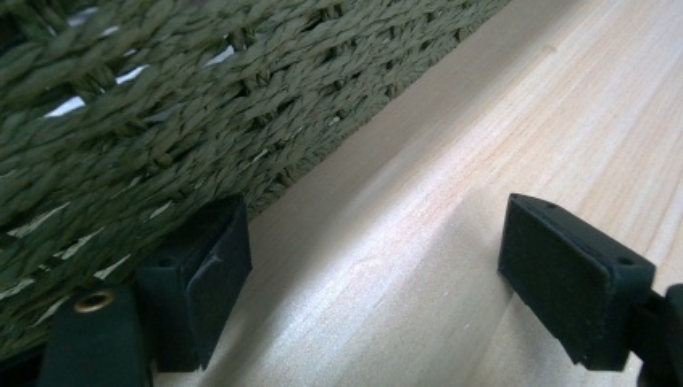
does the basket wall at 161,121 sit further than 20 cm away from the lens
no
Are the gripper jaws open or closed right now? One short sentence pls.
The gripper jaws are open.
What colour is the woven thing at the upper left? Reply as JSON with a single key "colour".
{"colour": "green"}
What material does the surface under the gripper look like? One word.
Wood
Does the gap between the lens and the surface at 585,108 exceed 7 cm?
yes
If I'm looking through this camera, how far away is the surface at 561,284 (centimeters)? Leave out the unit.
7.1
